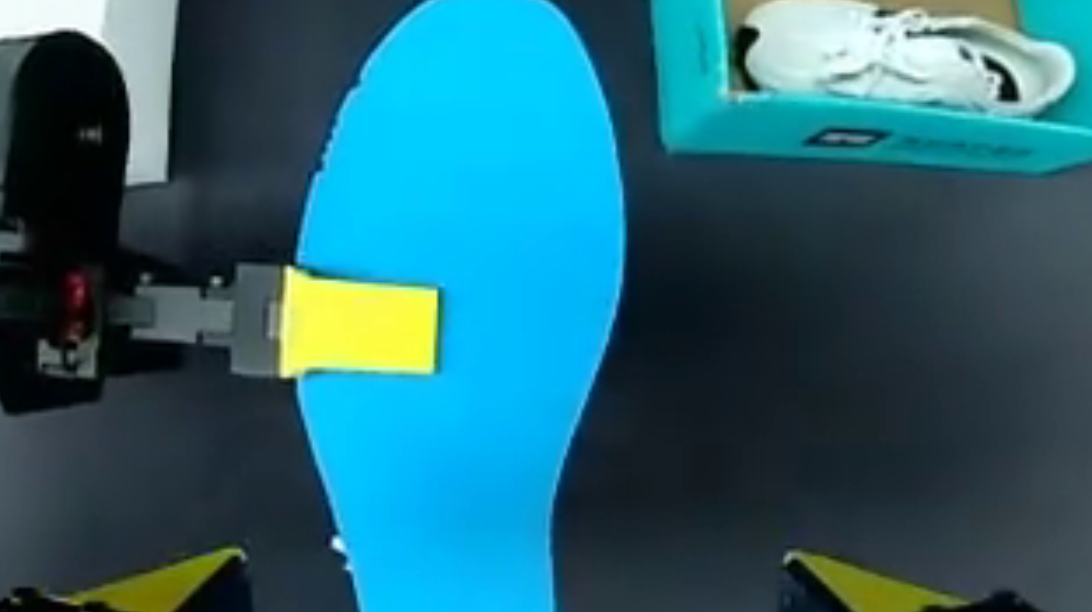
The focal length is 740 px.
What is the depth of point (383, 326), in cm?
18.0
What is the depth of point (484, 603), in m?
0.203
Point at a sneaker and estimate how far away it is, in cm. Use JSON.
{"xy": [803, 47], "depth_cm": 49.9}
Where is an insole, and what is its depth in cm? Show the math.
Pixel: (470, 180)
Edges: (299, 393), (586, 393)
Apparent size = 586 - 299 = 287 px
Real size: about 7.7 cm
Distance from the camera = focal length * real size / apparent size = 740 * 7.7 / 287 = 19.9 cm
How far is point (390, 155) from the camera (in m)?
0.194
